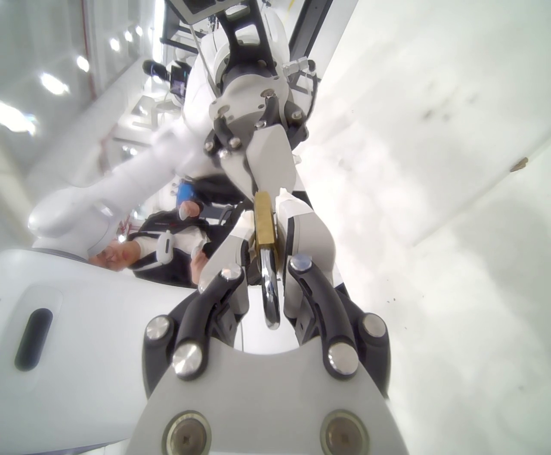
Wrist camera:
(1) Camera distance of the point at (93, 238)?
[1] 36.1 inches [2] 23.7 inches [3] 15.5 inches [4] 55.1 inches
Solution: 3
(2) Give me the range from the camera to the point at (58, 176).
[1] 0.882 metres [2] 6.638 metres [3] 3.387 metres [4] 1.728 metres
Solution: 3
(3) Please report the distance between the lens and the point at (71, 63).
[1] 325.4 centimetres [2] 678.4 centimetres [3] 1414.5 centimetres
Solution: 1
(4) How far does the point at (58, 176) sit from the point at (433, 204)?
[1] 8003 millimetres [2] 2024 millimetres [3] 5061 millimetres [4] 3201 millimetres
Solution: 3
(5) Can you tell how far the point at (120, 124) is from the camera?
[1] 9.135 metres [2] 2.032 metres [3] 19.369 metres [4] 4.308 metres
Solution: 4
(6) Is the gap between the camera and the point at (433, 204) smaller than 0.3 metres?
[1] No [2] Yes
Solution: 2
